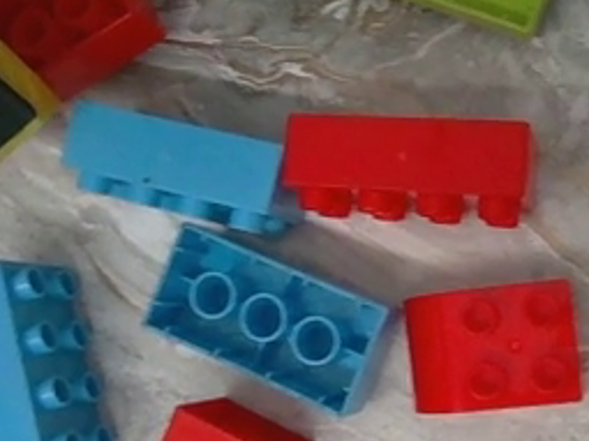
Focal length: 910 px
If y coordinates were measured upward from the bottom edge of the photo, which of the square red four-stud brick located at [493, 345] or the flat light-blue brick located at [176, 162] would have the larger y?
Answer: the flat light-blue brick
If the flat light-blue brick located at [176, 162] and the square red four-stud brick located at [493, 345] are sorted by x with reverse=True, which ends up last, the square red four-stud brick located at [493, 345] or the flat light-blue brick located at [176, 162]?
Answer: the flat light-blue brick
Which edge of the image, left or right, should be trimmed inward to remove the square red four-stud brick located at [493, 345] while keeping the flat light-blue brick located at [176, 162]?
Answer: right
